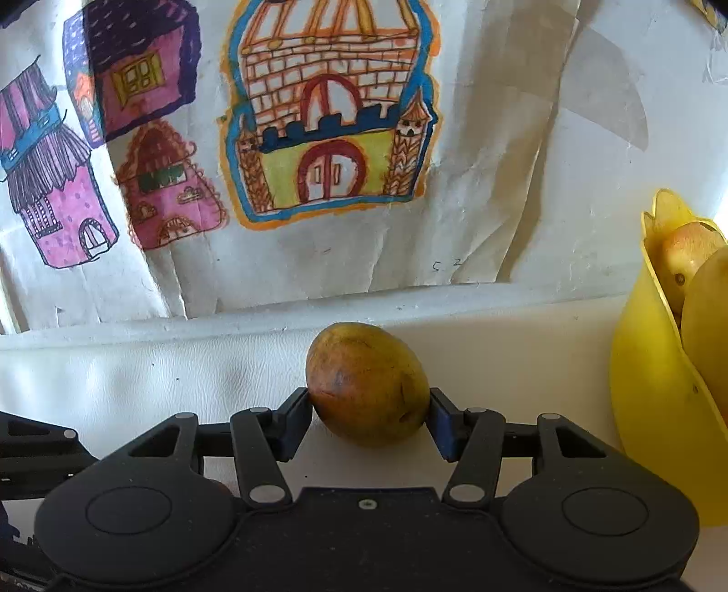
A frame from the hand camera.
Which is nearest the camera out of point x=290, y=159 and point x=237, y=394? point x=290, y=159
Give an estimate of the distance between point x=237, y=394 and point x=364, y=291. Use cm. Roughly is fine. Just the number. 9
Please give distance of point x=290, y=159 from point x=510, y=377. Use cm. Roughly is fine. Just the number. 16
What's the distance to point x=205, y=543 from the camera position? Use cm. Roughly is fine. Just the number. 4
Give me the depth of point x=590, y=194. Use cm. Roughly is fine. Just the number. 15
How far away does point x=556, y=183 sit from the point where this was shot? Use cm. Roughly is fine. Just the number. 15
